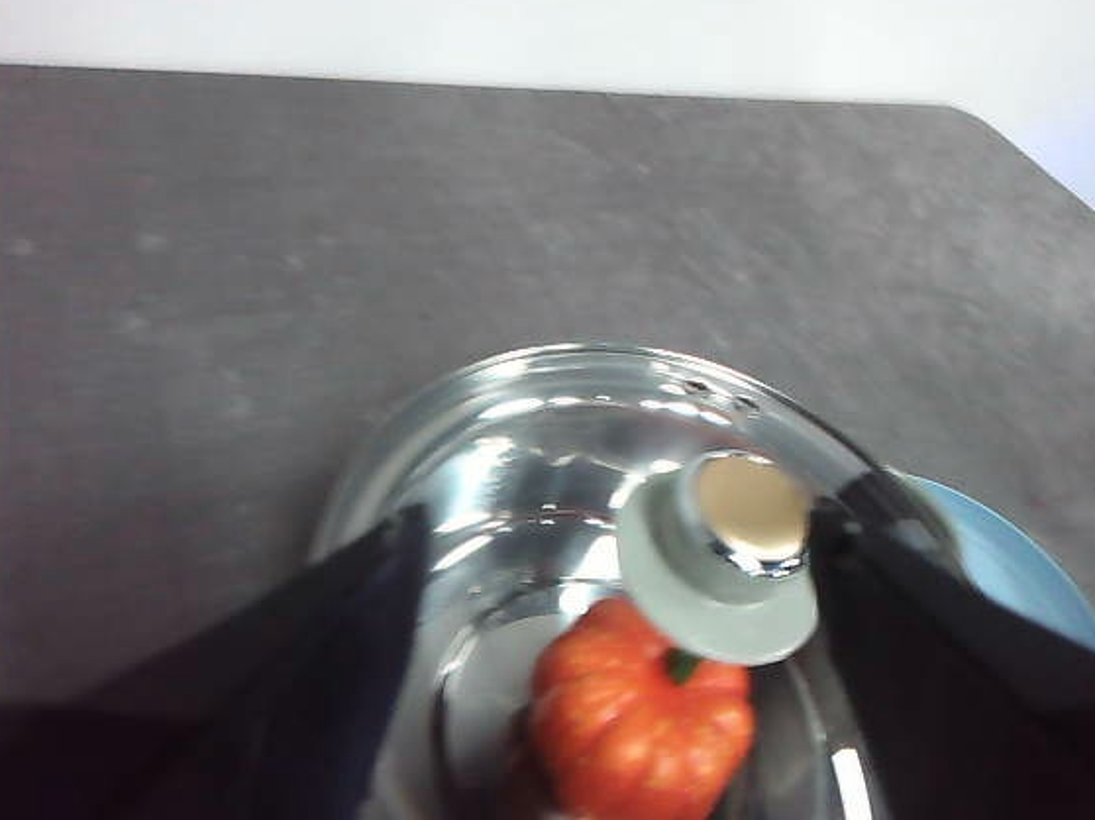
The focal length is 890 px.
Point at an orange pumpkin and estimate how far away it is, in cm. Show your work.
Position in the image: (642, 726)
Edges: (537, 670), (726, 781)
Size in the image = √((726 − 537)² + (781 − 670)²) = 219 px
True size ≈ 7.5 cm
Distance = focal length × true size / size in the image = 890 × 7.5 / 219 = 30.5 cm
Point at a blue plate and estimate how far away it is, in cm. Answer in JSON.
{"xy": [1009, 565], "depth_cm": 55.8}
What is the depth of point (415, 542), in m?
0.121
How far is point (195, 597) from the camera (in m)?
0.391
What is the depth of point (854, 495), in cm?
36.9
